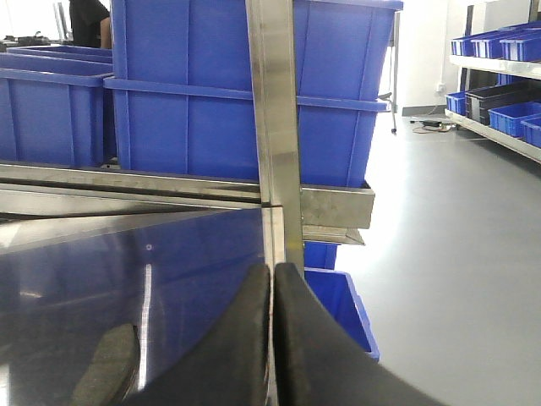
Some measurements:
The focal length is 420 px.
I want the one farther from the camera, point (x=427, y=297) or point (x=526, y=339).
Point (x=427, y=297) is further away.
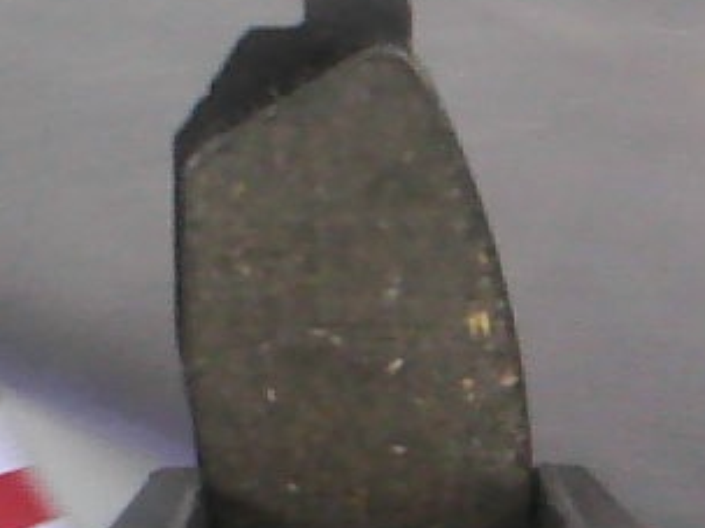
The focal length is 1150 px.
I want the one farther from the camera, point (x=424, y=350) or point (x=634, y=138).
Point (x=634, y=138) is further away.
